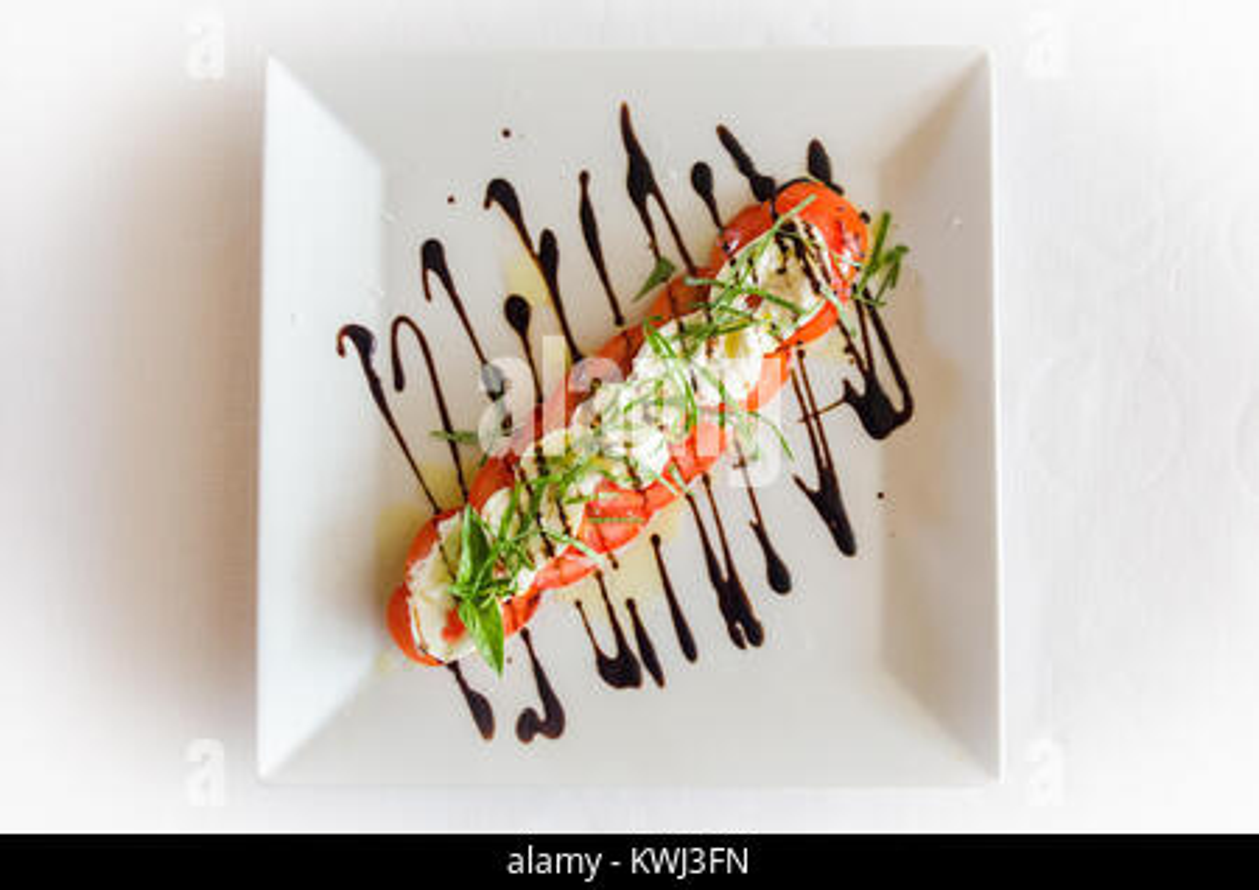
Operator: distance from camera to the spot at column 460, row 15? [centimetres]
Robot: 47.8 centimetres from the camera.
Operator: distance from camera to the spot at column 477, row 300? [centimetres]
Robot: 46.3 centimetres from the camera.
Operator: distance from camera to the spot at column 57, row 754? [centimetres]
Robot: 47.5 centimetres from the camera.
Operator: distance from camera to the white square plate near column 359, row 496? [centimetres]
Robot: 45.6 centimetres from the camera.
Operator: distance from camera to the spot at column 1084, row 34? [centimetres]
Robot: 48.3 centimetres from the camera.
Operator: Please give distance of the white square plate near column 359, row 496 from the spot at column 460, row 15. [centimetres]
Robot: About 18.6 centimetres.
